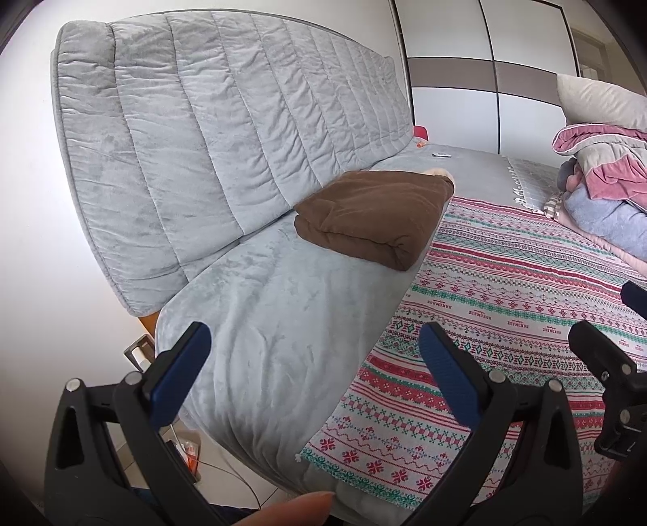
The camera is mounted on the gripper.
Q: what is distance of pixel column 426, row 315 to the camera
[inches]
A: 14.0 in
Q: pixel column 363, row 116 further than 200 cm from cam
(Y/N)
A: N
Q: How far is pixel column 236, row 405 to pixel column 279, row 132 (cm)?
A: 61.9 cm
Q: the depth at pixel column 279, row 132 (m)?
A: 0.597 m
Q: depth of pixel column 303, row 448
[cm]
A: 22.8 cm
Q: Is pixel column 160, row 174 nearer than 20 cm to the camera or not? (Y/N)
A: N
